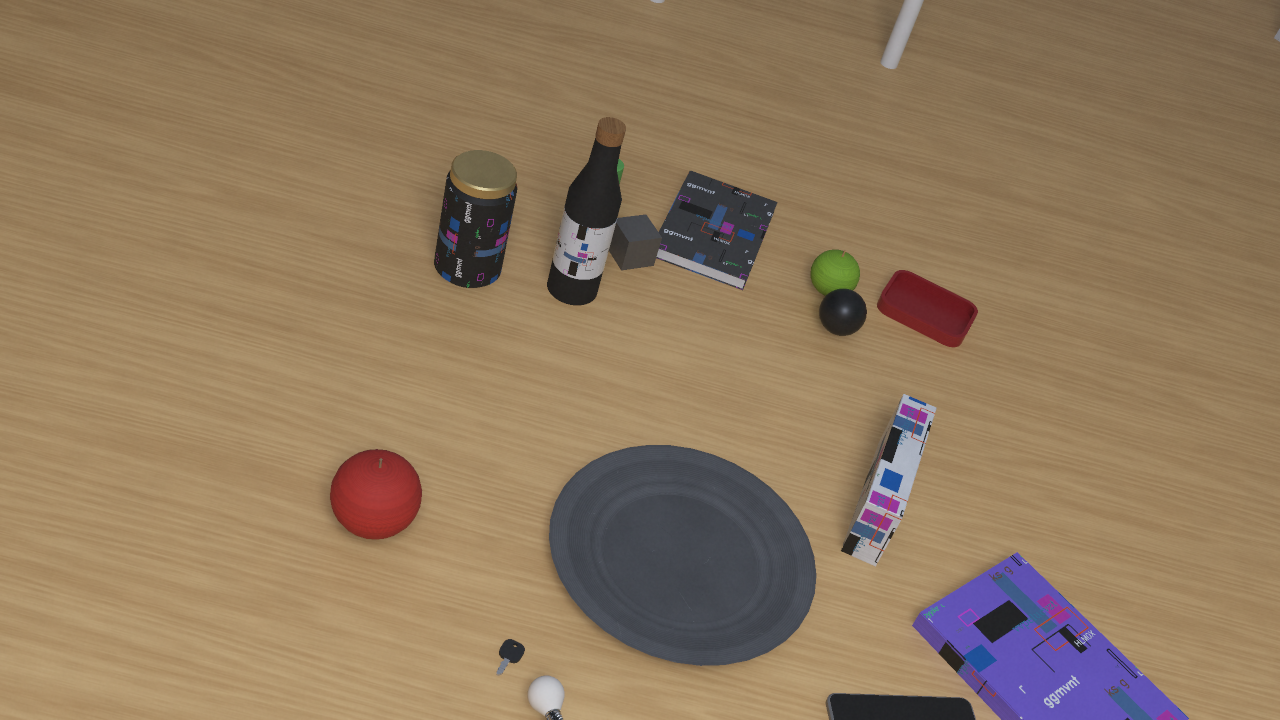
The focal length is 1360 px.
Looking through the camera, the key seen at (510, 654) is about 1.2 metres away.
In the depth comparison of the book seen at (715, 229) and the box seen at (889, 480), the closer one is the box.
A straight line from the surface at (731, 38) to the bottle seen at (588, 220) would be 0.7 metres long.
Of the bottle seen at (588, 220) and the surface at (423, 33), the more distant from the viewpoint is the surface at (423, 33).
